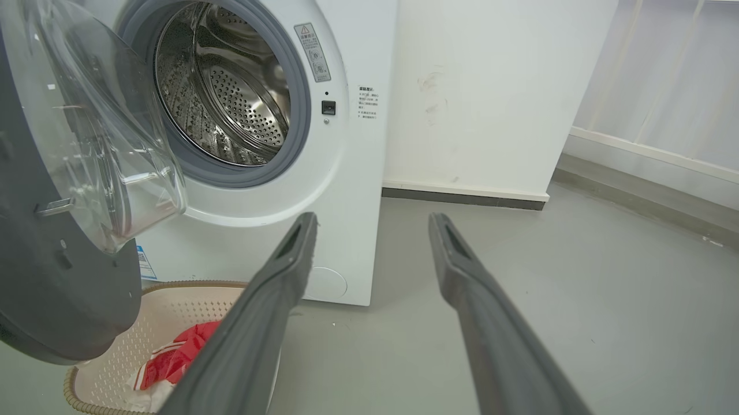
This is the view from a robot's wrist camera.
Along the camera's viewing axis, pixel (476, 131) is 1032mm out.
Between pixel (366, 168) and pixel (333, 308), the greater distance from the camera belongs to pixel (333, 308).
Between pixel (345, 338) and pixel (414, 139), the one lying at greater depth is pixel (414, 139).
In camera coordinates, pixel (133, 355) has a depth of 511mm.
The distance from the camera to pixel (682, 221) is 1119mm.
